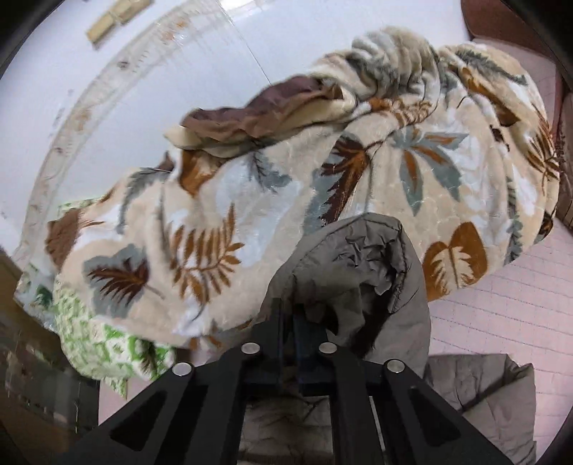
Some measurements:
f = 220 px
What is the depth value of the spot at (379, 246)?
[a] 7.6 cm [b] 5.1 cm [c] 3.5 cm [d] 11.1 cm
[d]

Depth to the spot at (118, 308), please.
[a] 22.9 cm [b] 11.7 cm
[a]

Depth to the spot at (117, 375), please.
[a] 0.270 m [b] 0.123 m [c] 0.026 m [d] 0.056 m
[a]

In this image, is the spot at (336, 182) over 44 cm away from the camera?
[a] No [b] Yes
[a]

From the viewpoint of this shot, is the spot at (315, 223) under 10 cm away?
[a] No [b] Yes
[a]

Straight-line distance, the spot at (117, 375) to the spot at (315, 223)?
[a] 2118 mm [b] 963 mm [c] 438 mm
[c]

